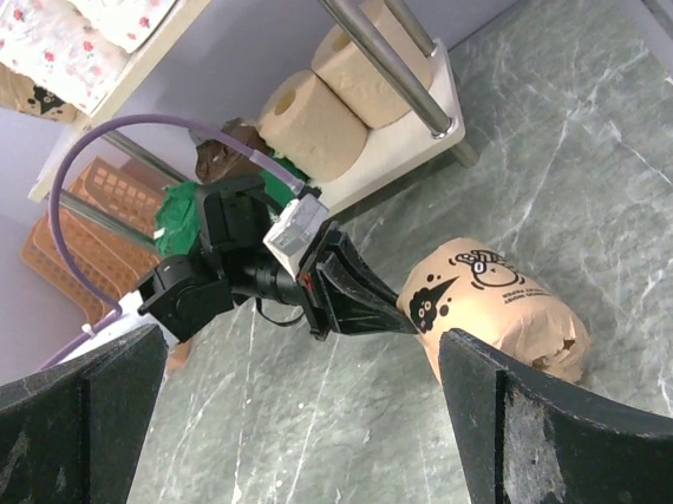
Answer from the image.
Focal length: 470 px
the kraft-paper-wrapped roll at pixel (306, 123) width (real): 9.9 centimetres
the silver shelf leg at pixel (351, 18) or the kraft-paper-wrapped roll at pixel (306, 123) farther away: the kraft-paper-wrapped roll
the kraft-paper-wrapped roll at pixel (306, 123) actual length: 14.8 centimetres
